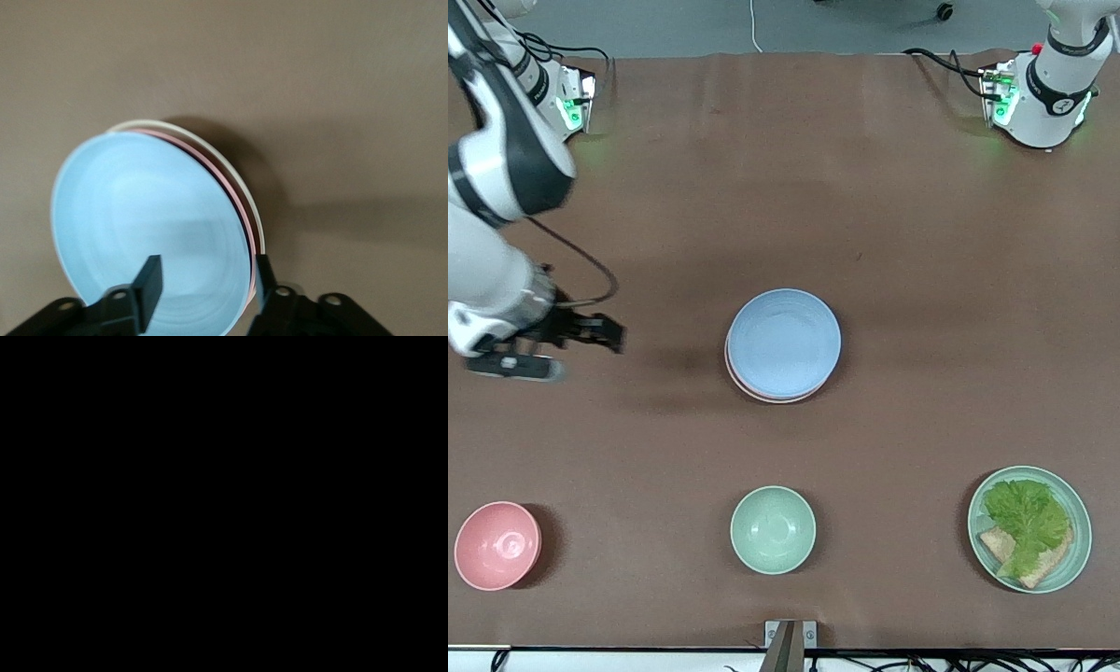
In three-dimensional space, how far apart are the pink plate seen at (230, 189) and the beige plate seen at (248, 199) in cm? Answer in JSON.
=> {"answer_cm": 1.9}
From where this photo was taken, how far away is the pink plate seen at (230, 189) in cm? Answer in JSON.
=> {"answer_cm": 18.0}
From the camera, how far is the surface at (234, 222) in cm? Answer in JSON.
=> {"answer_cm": 19.4}
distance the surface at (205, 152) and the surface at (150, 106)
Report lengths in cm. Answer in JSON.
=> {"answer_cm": 8.3}
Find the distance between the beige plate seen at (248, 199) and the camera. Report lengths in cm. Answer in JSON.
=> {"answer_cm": 19.2}
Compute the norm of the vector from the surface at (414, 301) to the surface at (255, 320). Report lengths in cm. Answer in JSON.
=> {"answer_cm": 17.0}
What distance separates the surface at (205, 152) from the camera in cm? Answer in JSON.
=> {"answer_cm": 19.5}
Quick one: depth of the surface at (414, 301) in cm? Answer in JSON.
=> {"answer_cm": 19.4}
